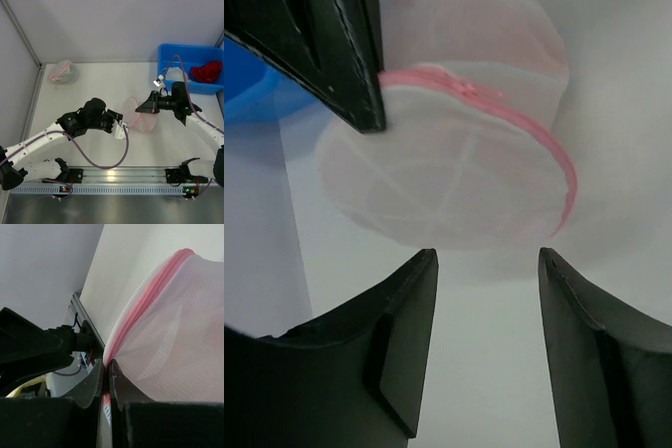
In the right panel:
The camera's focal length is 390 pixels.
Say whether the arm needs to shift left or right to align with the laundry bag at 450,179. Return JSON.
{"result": "left"}
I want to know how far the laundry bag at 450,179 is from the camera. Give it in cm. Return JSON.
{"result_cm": 19.8}
